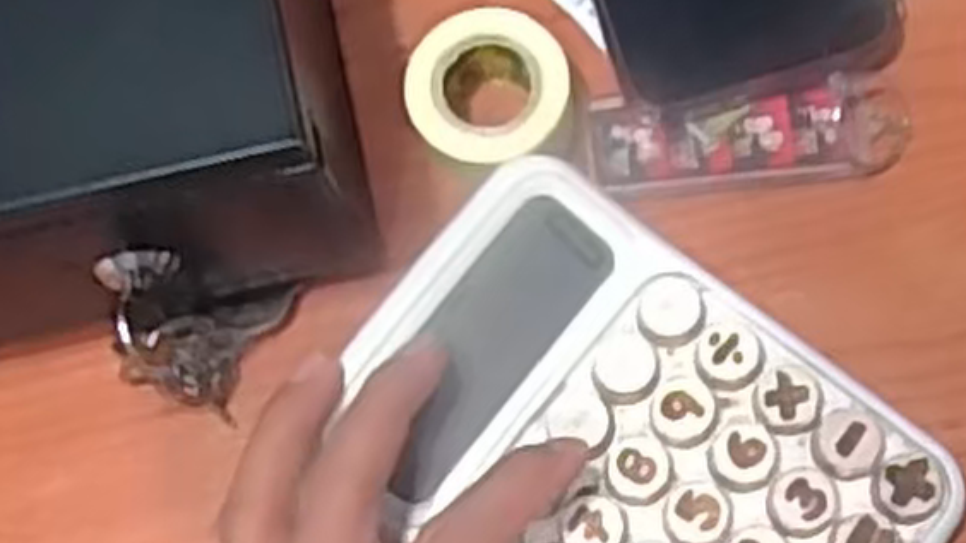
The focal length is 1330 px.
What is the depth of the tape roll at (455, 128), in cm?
37.4
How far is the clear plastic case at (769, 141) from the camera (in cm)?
38.2
